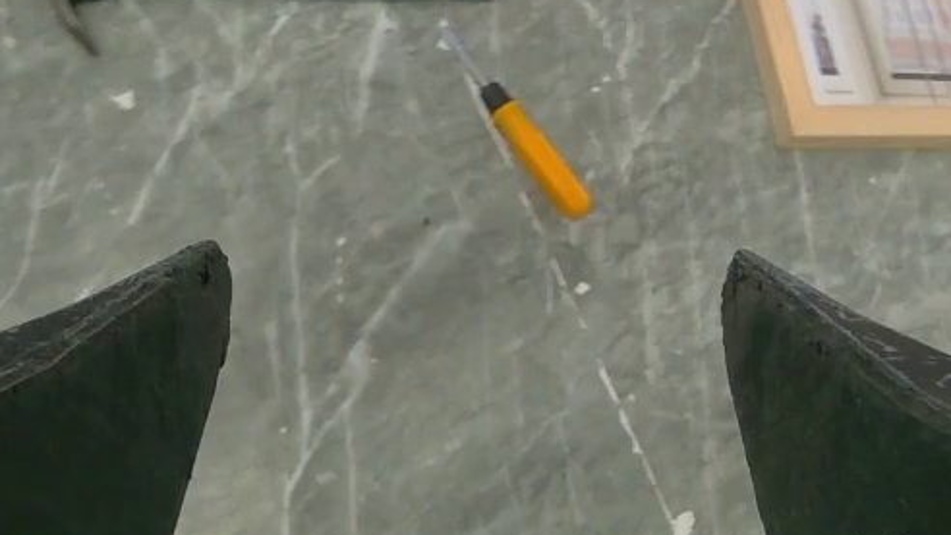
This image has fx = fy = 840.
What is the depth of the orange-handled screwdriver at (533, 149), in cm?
49.5
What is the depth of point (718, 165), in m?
0.489
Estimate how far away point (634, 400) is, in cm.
42.3
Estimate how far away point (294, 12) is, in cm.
47.4
